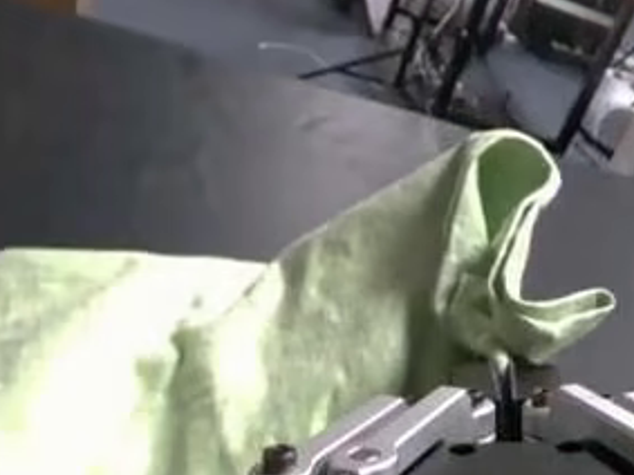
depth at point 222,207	44.2 centimeters
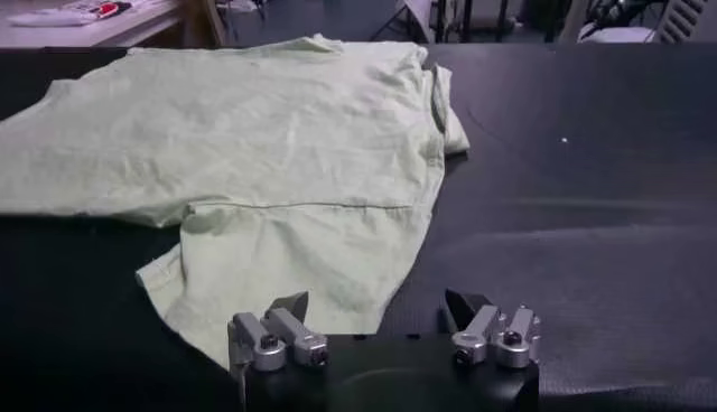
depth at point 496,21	325.9 centimeters
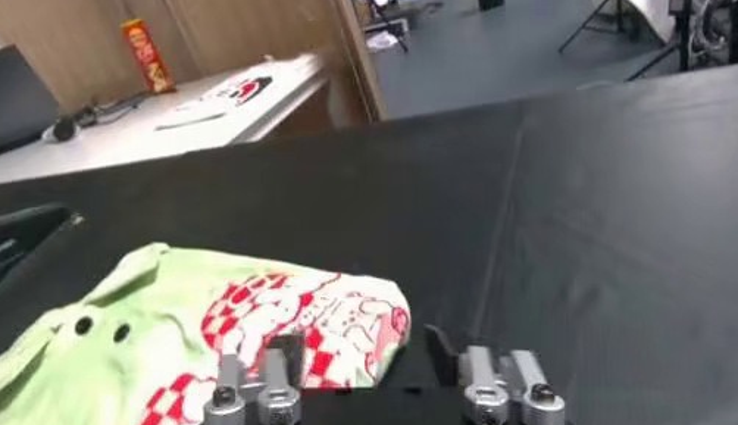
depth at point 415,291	32.4 centimeters
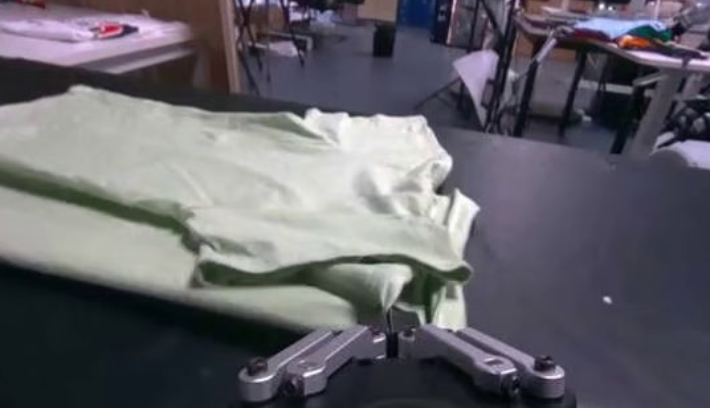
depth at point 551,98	356.6 centimeters
